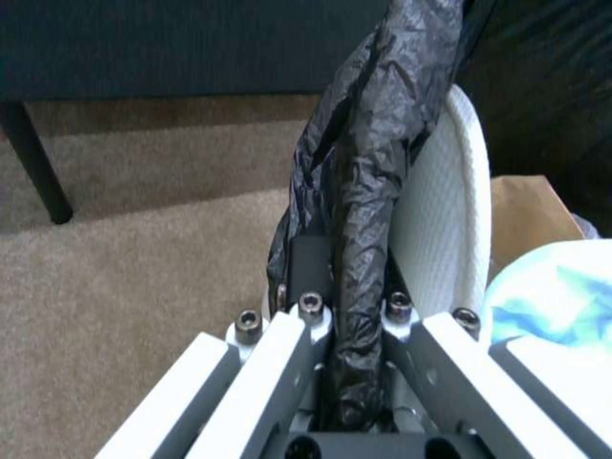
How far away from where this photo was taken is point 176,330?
0.435m

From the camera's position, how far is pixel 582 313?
0.138m

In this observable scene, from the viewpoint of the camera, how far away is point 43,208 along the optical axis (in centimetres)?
44.3

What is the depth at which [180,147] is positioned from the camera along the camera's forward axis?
556 millimetres

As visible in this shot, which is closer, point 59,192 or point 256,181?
point 59,192

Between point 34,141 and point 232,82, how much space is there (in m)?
0.231

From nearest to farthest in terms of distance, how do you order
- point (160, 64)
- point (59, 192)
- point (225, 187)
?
point (160, 64)
point (59, 192)
point (225, 187)

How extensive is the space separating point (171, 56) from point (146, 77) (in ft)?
0.103

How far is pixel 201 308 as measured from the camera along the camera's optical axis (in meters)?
0.459

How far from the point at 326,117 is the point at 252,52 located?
250 mm

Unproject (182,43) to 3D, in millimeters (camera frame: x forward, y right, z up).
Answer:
(307, -121, 136)

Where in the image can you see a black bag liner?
[370,159]

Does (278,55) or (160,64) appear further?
(278,55)

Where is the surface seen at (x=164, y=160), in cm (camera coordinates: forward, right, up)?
(53.5, -24.2, 8.5)

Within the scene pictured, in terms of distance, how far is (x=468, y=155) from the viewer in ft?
0.384

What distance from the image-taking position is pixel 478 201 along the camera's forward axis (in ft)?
0.374

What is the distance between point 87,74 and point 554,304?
0.376 m

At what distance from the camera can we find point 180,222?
1.644ft
